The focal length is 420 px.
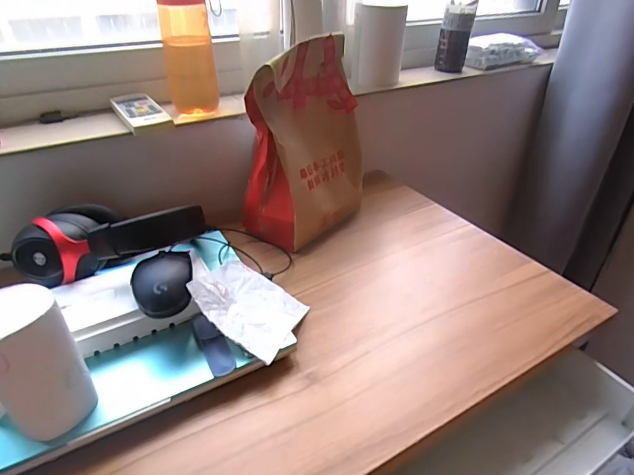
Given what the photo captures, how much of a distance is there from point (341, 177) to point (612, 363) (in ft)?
3.537

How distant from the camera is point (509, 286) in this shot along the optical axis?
0.561 metres

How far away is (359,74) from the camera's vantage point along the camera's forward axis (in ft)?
2.494

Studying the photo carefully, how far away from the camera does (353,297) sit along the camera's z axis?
550 mm

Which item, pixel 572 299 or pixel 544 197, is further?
pixel 544 197

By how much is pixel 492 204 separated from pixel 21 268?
95.9cm

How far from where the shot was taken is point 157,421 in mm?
390

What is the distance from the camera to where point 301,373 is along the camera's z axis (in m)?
0.444

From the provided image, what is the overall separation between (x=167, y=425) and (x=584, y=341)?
0.484 meters

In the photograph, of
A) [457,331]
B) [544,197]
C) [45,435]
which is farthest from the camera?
[544,197]

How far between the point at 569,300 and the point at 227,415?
437 millimetres

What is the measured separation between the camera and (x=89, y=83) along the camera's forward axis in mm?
722

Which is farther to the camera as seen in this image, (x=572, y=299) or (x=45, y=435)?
(x=572, y=299)

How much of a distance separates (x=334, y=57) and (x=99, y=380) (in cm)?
51.6

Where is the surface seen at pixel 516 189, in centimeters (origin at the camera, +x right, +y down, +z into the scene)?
(51.2, -12.3, 107.8)

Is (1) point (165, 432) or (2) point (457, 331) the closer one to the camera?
(1) point (165, 432)

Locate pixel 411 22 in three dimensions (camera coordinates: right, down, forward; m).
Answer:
(0.203, -0.463, 0.904)

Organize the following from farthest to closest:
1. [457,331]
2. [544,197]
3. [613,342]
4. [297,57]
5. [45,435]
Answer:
[613,342]
[544,197]
[297,57]
[457,331]
[45,435]

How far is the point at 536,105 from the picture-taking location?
1019 mm

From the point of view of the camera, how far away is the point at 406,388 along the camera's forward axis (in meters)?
0.431

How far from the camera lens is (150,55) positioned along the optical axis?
2.600 feet

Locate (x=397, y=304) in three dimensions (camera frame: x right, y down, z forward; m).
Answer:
(0.102, 0.086, 0.537)

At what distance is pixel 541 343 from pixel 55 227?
56.3 centimetres
